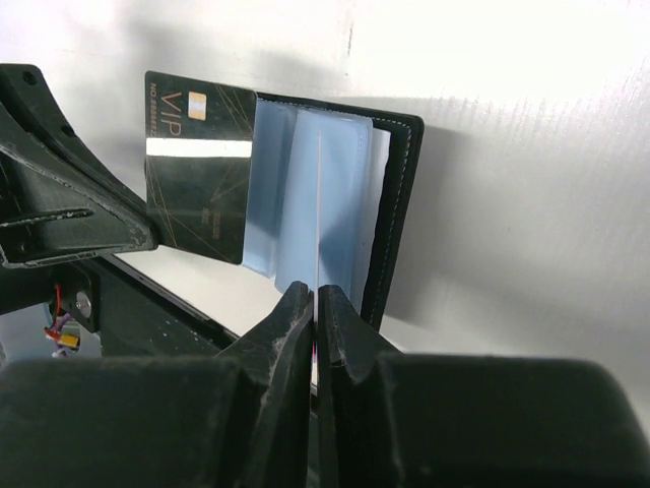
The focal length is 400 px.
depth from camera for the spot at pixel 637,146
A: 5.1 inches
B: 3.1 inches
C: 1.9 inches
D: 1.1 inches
A

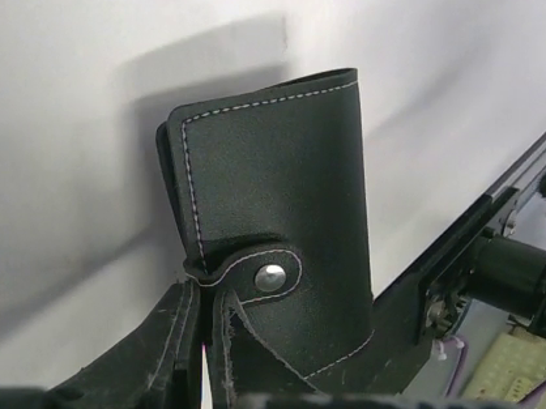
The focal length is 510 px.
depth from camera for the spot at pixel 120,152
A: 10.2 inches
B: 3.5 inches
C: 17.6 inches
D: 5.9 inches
D

